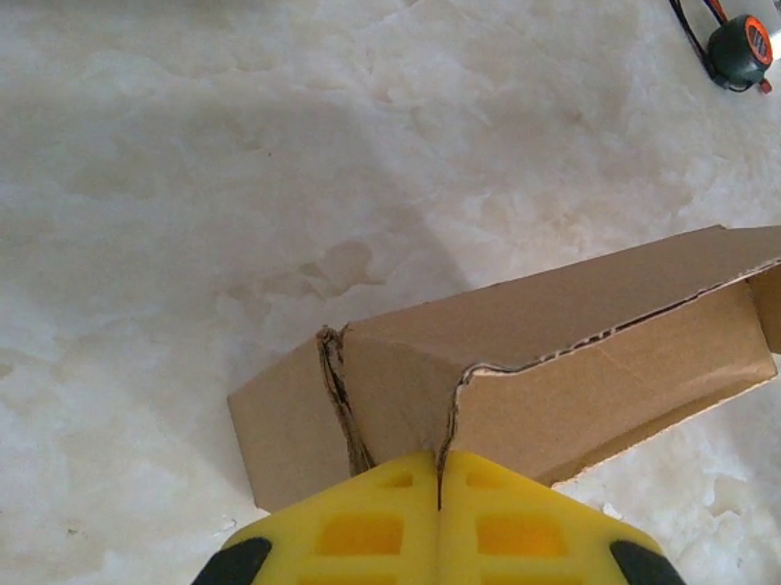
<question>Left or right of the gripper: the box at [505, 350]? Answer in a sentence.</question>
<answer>Horizontally, the box at [505, 350] is offset from the gripper to the right.</answer>
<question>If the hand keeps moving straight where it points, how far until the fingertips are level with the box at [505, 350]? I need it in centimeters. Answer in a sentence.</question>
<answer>Looking down the gripper's axis, the fingertips are behind the box at [505, 350] by 0.6 centimeters.</answer>
